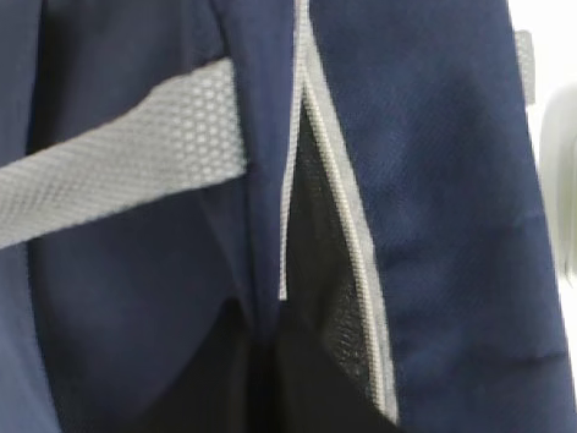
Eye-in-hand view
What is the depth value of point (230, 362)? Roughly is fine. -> Estimated at 9 centimetres.
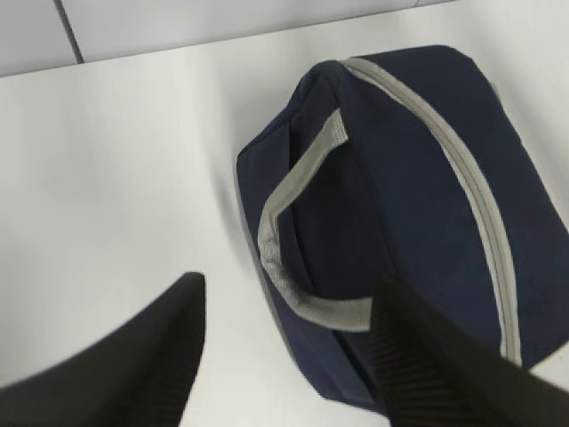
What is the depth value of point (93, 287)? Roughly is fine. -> Estimated at 41 centimetres.
